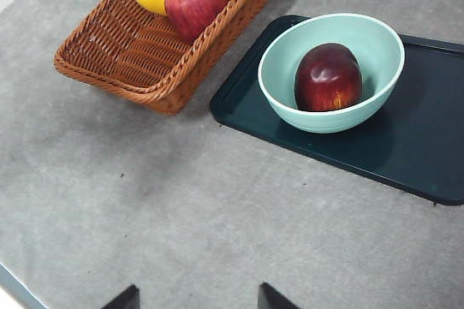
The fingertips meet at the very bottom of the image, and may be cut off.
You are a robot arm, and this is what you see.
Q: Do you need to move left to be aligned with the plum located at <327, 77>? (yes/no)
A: No
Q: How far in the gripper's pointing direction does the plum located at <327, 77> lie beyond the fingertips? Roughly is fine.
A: Estimated 24 centimetres.
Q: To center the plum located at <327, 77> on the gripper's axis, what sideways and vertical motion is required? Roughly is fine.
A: It's 11 centimetres right and 5 centimetres up in the gripper's frame.
